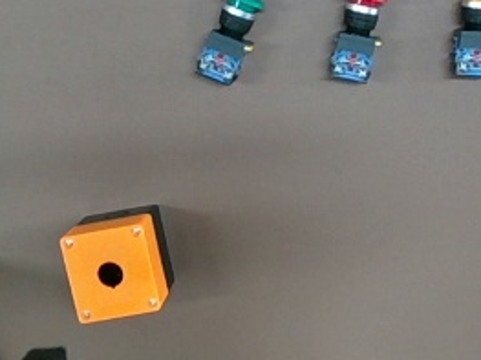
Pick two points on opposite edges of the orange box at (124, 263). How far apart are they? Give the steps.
Real span ≈ 8.6 cm
Endpoints: (68, 272), (169, 256)
Span in the image = sqrt((169 - 68)^2 + (272 - 256)^2) = 102 px
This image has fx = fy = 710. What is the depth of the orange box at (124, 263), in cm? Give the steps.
Distance from the camera = focal length * real span / span in the image = 710 * 8.6 / 102 = 59.9 cm
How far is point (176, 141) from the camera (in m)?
0.65
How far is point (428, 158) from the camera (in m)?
0.65
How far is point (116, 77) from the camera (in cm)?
64.0
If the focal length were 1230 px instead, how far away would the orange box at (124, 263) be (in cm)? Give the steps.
Distance from the camera = focal length * real span / span in the image = 1230 * 8.6 / 102 = 103.7 cm
